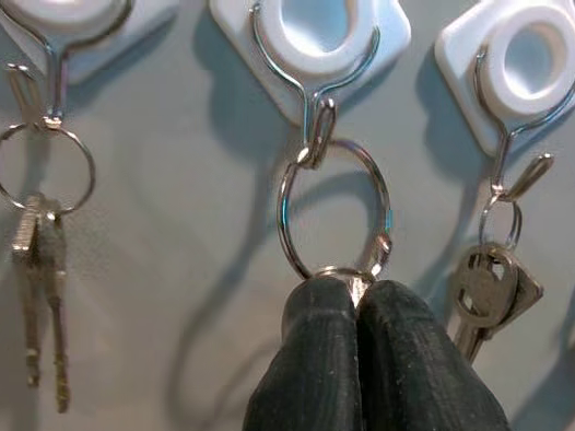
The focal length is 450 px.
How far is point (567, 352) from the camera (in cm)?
15.9
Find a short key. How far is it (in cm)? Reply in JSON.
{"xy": [495, 289], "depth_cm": 12.8}
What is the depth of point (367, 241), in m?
0.13
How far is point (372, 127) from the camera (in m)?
0.12
